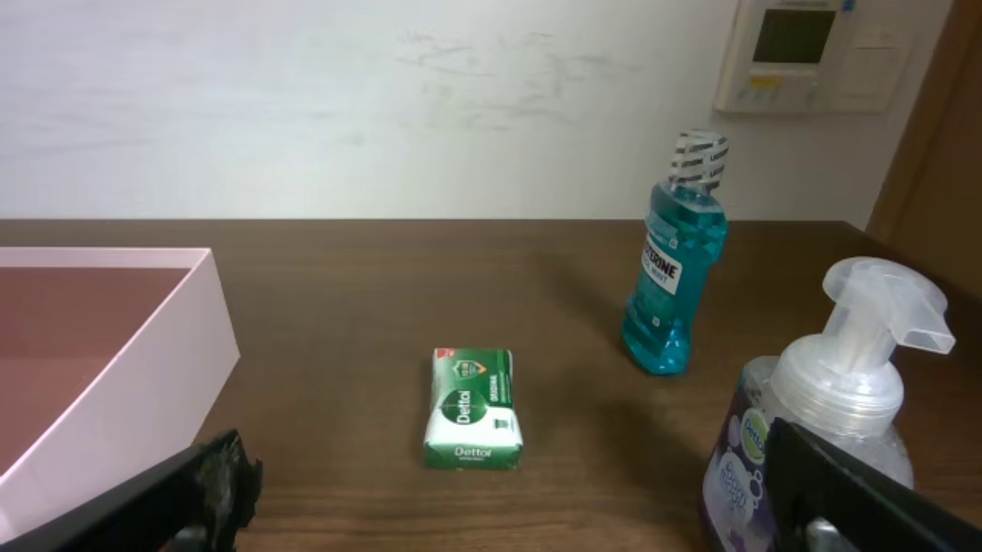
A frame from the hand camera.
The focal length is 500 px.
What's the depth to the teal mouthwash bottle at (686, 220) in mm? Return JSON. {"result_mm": 328}
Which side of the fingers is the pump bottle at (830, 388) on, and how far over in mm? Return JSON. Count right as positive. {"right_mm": 134}
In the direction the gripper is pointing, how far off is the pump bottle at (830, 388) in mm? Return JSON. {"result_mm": 86}
